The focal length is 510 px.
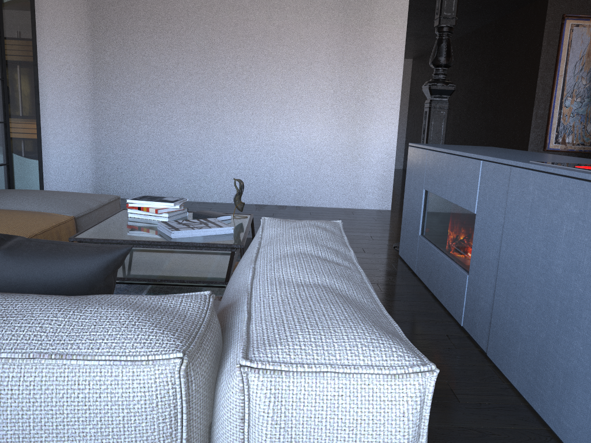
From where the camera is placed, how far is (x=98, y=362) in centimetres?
67

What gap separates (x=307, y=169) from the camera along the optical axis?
229 inches

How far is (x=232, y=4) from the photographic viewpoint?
17.8 ft

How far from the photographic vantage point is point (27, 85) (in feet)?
18.3

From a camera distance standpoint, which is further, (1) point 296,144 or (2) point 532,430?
(1) point 296,144

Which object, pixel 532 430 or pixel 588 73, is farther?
pixel 588 73

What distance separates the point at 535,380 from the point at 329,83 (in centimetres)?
441

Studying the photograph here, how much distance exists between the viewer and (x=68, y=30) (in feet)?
17.9

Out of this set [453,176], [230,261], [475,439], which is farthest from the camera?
[453,176]

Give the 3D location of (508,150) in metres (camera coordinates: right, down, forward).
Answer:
(1.27, -0.44, 3.05)

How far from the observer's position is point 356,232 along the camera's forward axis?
181 inches

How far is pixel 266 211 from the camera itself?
540cm

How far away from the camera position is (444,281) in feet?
9.09

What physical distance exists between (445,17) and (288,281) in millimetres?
3319

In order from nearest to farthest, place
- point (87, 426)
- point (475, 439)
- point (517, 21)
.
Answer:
point (87, 426), point (475, 439), point (517, 21)

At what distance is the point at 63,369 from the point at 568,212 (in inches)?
59.6

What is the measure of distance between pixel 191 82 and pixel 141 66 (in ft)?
1.84

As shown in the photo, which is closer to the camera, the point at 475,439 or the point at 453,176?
the point at 475,439

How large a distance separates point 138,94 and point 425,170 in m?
3.64

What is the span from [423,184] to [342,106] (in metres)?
2.67

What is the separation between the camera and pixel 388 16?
5497mm

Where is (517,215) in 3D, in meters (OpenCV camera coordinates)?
(0.85, -0.04, 1.95)

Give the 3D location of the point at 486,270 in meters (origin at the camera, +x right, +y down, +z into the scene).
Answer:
(0.83, 0.20, 2.23)
